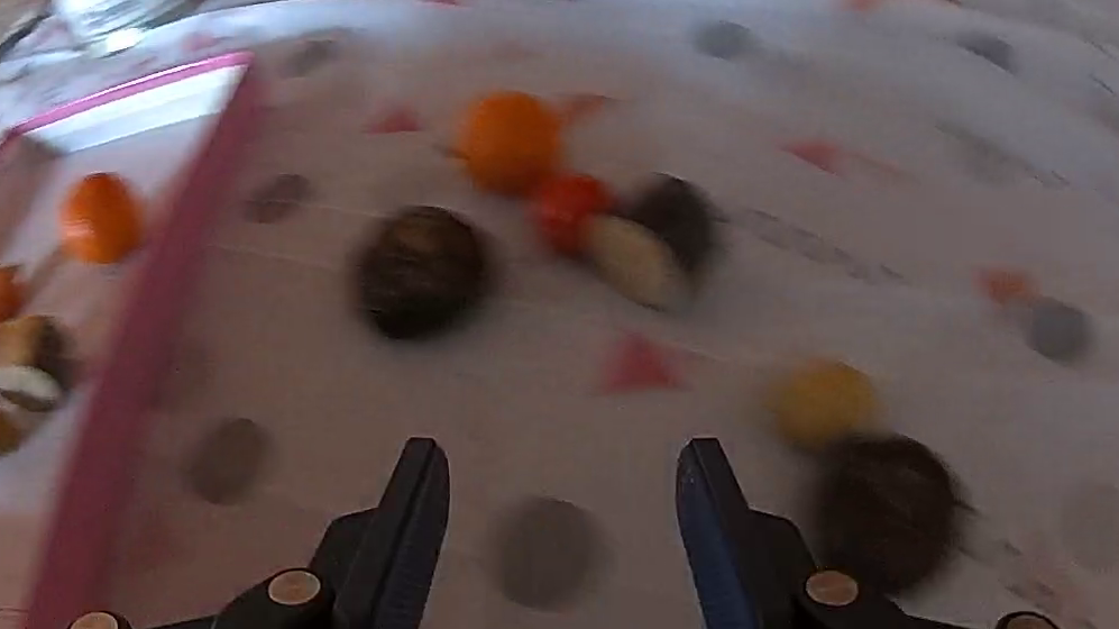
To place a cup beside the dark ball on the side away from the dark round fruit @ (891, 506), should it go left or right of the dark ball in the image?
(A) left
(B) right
A
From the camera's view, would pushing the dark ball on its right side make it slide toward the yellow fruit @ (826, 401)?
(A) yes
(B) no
B
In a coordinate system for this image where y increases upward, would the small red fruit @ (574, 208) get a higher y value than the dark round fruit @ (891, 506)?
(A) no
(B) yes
B
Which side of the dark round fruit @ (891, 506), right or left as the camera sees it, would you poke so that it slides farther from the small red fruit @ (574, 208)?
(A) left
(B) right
A
